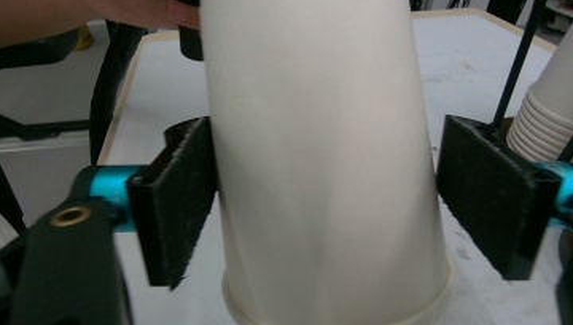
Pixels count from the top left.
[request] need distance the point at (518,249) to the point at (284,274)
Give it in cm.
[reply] Somewhere around 5.5 cm.
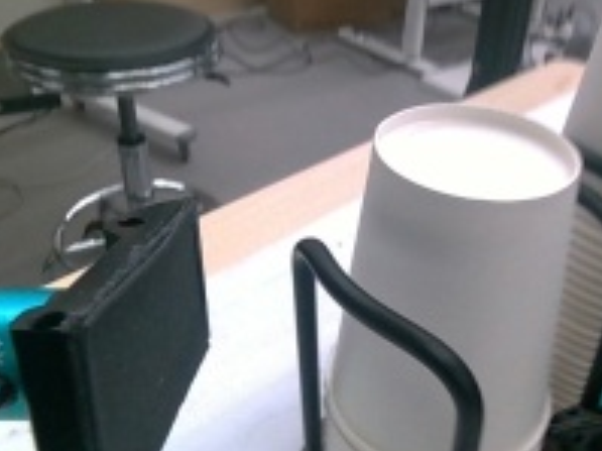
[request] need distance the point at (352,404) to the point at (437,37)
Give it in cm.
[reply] Somewhere around 251.6 cm.
